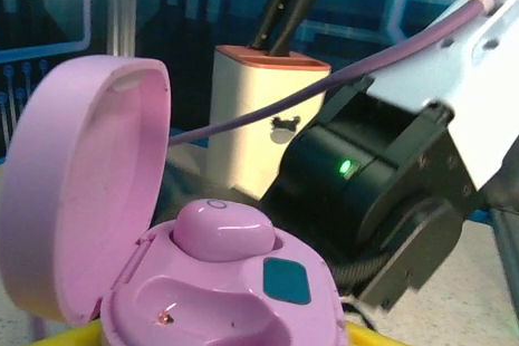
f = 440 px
Going from the knife block at (x=251, y=79) to the earbud at (x=213, y=230) in camera left/right, up/down and forward/back terms: 4.3 cm to the left, 13.7 cm down and 45.4 cm back.
direction to move the knife block at (x=251, y=79) to reach the lid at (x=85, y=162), left or right: left
Looking at the image, the pink pebble-shaped plastic charging case at (x=223, y=342) is positioned relative to the knife block at (x=251, y=79) in this vertical direction: down.
The way the lid must go, vertically in the frame, to land at the earbud is down.
